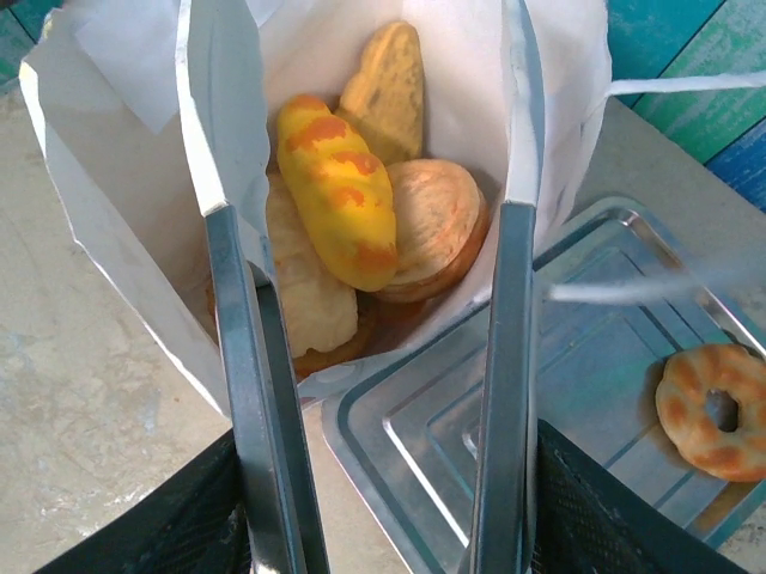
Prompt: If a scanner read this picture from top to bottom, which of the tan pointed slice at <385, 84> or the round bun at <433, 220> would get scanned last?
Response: the round bun

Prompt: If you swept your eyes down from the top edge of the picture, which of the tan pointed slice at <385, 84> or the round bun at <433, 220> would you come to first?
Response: the tan pointed slice

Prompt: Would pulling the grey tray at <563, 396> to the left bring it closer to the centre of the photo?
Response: yes

